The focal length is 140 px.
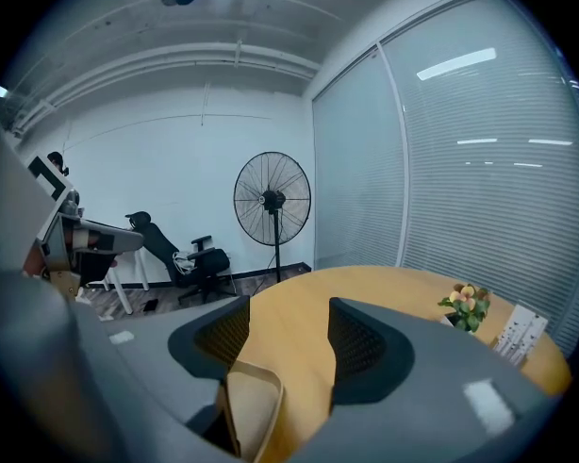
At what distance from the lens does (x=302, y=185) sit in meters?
1.018

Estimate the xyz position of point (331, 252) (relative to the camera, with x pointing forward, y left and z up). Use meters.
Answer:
(1.464, -0.442, -0.220)

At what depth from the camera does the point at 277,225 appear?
1204mm

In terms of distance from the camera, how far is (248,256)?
1706mm

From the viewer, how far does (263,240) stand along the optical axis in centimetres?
123.0

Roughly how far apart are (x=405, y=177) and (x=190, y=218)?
1.934 meters

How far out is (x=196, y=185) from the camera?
4.450 feet

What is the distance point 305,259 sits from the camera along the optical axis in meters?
1.951

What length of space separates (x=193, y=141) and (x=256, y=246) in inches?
55.75

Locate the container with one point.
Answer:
[249,407]

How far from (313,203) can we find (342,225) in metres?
0.520

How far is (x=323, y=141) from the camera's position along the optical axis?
1331 millimetres

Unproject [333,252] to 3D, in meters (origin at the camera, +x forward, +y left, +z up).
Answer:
(1.430, -0.452, -0.215)

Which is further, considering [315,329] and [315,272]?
[315,272]

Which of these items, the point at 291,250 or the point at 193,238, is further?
the point at 291,250

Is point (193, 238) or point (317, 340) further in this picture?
point (193, 238)

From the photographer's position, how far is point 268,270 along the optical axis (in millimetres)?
1836

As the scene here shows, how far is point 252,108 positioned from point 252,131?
318 millimetres
